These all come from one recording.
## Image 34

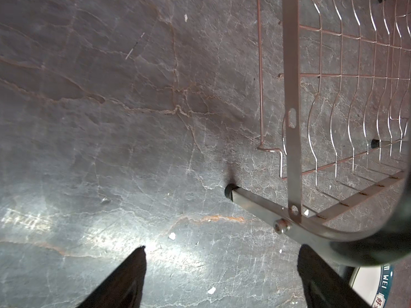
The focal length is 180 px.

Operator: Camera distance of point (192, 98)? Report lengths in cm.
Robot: That's 17 cm.
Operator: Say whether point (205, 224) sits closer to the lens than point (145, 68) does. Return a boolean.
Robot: False
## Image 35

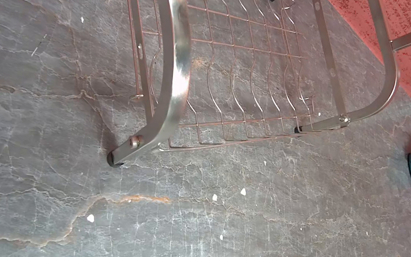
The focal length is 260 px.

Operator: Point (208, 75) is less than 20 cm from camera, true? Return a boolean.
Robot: False
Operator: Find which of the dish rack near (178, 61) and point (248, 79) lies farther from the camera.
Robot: Point (248, 79) is further.
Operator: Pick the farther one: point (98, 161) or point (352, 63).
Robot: Point (352, 63) lies farther out.
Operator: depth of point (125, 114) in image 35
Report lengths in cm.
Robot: Its depth is about 27 cm.
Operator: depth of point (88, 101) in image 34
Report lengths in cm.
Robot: About 14 cm from the camera.
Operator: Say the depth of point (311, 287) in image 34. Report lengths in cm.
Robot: 8 cm or so.
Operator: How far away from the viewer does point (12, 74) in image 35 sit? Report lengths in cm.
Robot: About 22 cm.
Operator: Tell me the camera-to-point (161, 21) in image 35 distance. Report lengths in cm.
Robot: The depth is 15 cm.
